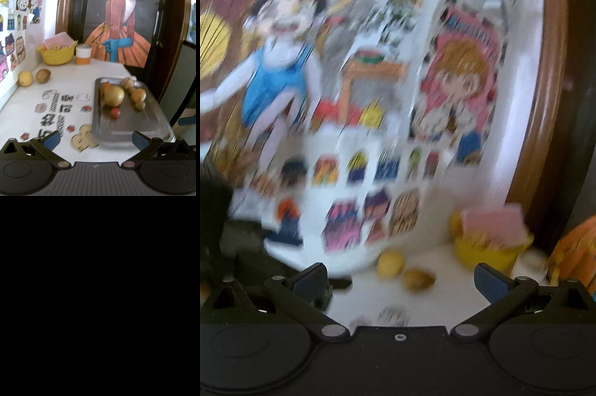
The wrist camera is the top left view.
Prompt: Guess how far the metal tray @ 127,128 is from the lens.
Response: Around 25.8cm.

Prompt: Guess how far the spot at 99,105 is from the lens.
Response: Around 31.2cm.

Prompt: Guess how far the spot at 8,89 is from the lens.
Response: Around 27.8cm.

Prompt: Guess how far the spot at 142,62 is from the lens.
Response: Around 95.3cm.

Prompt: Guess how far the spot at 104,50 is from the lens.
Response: Around 86.4cm.

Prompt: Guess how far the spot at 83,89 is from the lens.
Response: Around 37.9cm.

